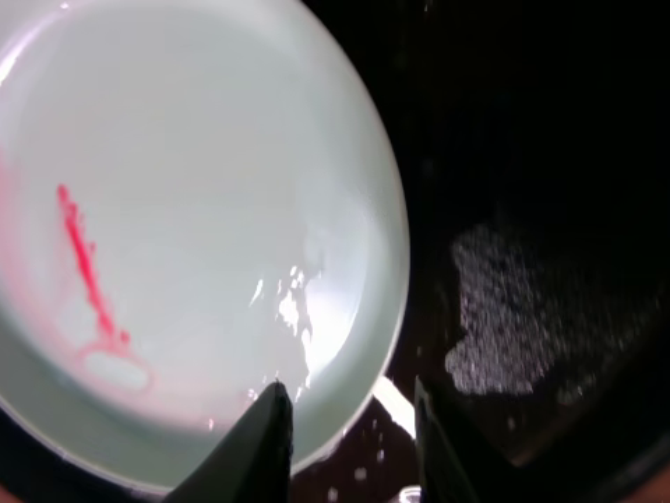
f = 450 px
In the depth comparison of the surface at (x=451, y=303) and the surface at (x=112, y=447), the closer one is the surface at (x=451, y=303).
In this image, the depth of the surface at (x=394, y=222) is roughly 0.138 m.
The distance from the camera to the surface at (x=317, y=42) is 0.131 m.
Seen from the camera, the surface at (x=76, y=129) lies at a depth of 0.159 m.
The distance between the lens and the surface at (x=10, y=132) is 0.166 m.
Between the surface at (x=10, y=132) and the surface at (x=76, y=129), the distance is 0.029 m.
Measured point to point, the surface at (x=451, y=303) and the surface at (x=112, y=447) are 0.145 m apart.
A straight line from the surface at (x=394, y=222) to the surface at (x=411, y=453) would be 0.083 m long.
